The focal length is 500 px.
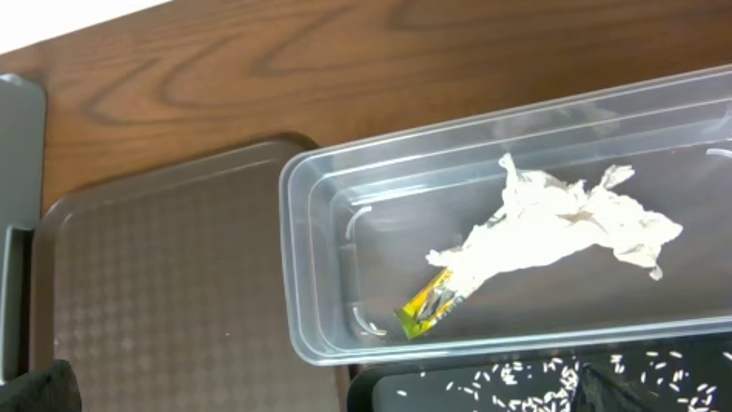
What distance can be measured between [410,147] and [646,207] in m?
0.170

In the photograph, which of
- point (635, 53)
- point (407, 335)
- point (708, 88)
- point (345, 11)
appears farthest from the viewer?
point (345, 11)

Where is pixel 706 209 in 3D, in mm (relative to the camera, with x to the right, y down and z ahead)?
(227, 3, 355)

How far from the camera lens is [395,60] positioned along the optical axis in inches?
17.24

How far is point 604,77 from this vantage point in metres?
0.396

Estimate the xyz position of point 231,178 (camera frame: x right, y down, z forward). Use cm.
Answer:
(-12.1, -2.5, 44.2)

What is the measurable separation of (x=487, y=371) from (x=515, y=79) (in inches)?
8.85

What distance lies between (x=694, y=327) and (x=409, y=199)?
19.6 cm

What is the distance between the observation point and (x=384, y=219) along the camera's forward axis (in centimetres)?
39.7

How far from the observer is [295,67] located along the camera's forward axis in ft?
1.505

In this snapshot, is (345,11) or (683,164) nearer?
(683,164)

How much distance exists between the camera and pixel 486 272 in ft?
1.084

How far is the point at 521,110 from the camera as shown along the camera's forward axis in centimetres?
32.1

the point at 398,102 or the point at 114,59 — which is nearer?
the point at 398,102

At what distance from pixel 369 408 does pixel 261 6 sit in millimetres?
377

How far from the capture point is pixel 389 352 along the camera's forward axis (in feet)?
0.949

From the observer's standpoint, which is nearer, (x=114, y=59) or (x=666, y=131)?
(x=666, y=131)

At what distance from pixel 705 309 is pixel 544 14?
0.246 metres

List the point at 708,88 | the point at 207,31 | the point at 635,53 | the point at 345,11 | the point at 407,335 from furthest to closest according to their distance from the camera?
the point at 207,31
the point at 345,11
the point at 635,53
the point at 407,335
the point at 708,88

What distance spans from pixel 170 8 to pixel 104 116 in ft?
0.433

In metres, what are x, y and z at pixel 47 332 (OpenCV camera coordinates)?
(-0.302, 0.120, 0.441)

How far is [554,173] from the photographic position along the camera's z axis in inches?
14.91

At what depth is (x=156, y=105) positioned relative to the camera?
48.4 cm
